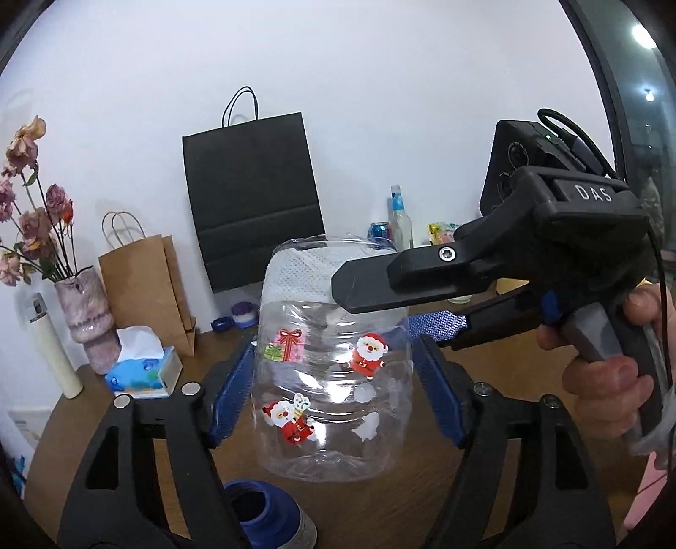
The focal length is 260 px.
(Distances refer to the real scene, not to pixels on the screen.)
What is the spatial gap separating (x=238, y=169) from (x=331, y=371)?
457mm

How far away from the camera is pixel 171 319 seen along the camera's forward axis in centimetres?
46.1

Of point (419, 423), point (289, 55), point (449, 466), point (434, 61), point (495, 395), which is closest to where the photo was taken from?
point (495, 395)

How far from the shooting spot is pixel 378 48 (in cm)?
61.8

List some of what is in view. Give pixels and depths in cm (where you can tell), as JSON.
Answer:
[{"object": "brown paper bag", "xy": [143, 287], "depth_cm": 44.3}, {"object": "cup", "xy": [331, 380], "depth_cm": 10.4}, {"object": "blue-capped bottle", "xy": [270, 515]}, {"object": "black bag", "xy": [254, 203], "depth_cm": 47.3}]

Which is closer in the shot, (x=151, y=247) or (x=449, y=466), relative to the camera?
(x=449, y=466)

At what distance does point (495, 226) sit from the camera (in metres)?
0.068

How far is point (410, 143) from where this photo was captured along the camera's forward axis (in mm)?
739

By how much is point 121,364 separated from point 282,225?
423 mm

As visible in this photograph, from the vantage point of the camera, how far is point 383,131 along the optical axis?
692 mm

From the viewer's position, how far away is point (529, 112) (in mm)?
1025

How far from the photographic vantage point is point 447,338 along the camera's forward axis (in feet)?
0.431

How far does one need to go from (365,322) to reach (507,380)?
1.031ft

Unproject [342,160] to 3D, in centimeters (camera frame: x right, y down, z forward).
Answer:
(1.8, -29.5, 66.1)

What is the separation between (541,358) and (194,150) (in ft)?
2.328

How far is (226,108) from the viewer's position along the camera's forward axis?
49.8 cm

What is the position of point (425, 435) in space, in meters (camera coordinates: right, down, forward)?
(0.103, 0.190, 0.243)

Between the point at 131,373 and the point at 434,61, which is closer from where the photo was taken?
the point at 131,373
